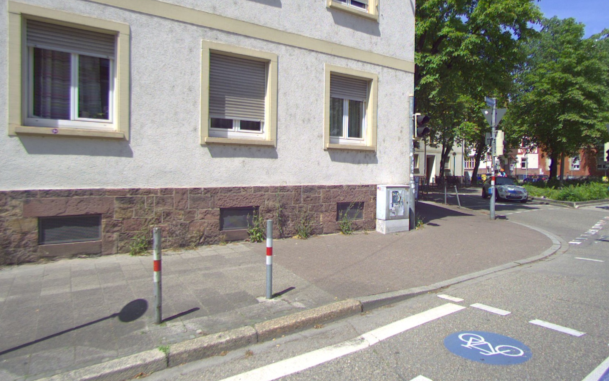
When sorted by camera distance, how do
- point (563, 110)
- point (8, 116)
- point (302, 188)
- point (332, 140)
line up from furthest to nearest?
point (563, 110) > point (332, 140) > point (302, 188) > point (8, 116)

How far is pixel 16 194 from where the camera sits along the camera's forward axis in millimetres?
5553

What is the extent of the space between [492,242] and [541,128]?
72.7ft

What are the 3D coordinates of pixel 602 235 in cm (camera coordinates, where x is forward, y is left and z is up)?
(980, -784, -113)

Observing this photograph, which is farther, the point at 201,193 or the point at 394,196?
the point at 394,196

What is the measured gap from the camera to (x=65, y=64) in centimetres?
629

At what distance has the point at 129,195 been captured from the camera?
630cm

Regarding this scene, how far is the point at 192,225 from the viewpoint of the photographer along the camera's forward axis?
685 cm

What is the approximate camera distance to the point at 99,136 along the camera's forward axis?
20.1 ft

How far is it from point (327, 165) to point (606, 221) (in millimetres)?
10386

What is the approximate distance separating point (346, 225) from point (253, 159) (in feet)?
8.24

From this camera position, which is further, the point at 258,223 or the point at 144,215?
the point at 258,223

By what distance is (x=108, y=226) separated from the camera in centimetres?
617

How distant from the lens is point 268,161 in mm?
7647

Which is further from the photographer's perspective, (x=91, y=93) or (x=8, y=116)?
(x=91, y=93)

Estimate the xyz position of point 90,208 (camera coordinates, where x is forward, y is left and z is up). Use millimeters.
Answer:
(6041, 3293, -261)

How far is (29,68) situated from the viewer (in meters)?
5.77

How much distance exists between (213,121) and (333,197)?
9.79ft

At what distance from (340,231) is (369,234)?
0.65 meters

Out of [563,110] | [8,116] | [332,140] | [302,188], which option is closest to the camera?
[8,116]

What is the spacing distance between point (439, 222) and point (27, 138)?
31.4 feet

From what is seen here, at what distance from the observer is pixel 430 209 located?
1488 cm

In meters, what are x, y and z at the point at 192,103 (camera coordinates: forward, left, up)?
(6.80, 1.98, 1.48)
